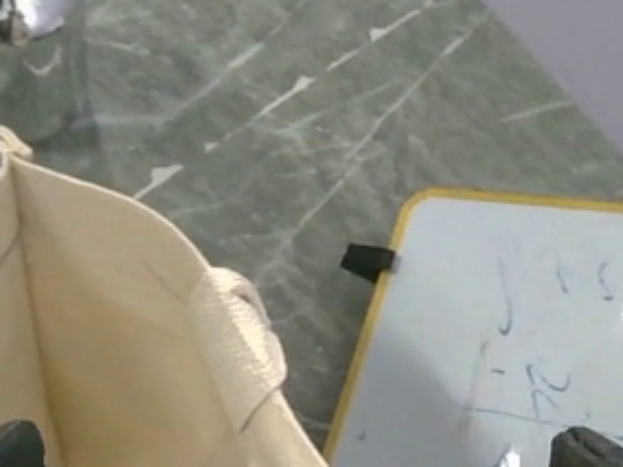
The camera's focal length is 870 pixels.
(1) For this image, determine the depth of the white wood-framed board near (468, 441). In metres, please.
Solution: Close to 0.458 m.
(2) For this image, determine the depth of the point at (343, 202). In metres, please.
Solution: Close to 0.578 m.
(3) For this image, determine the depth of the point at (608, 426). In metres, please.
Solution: Close to 0.437 m.
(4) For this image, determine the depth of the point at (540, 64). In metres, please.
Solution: Close to 0.661 m.
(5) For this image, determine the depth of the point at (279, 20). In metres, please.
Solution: Close to 0.624 m.
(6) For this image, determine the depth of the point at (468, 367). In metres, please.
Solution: Close to 0.481 m.
